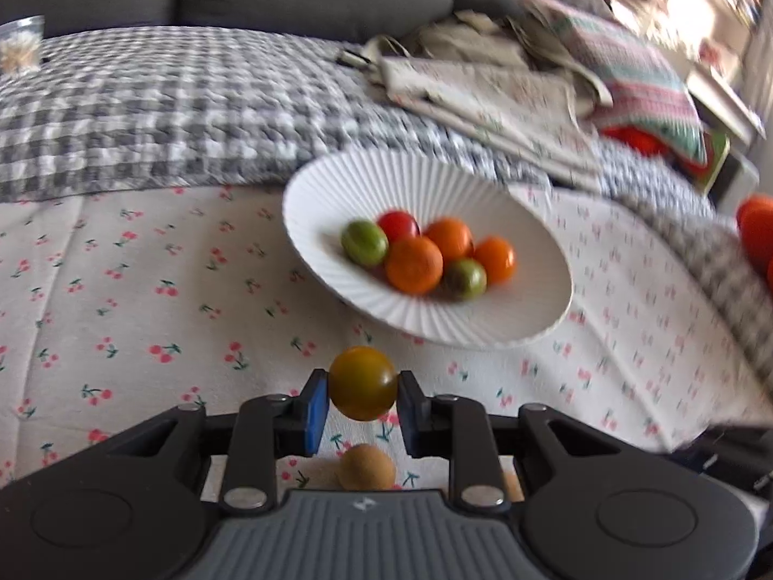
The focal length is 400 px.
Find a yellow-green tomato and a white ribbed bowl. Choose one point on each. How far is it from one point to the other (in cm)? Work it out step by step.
Yellow-green tomato: at (364, 380), depth ~ 14.0 cm
White ribbed bowl: at (334, 190), depth ~ 30.4 cm
Offset in the image plane ~ 10.9 cm
Depth offset = 30.4 - 14.0 = 16.4 cm
Straight-line distance = sqrt(offset in the image plane**2 + depth offset**2) = sqrt(10.9**2 + 16.4**2) = 19.7 cm
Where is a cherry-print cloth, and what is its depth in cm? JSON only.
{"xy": [84, 314], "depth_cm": 20.5}
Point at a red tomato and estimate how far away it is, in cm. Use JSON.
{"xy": [397, 224], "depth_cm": 27.2}
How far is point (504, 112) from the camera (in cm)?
51.0
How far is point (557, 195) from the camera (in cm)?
41.4
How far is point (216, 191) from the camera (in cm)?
31.3
